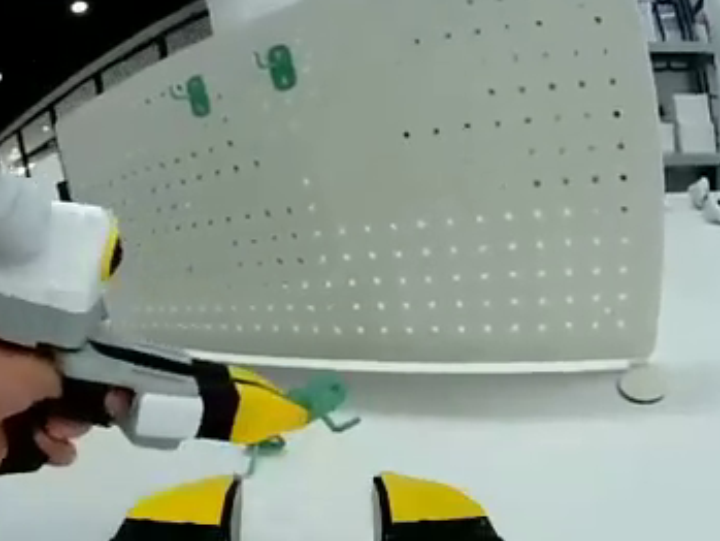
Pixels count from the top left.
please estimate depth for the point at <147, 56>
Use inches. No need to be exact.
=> Roughly 140 inches
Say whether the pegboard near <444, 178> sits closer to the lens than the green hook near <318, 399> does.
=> No
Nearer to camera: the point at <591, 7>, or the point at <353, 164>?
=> The point at <591, 7>
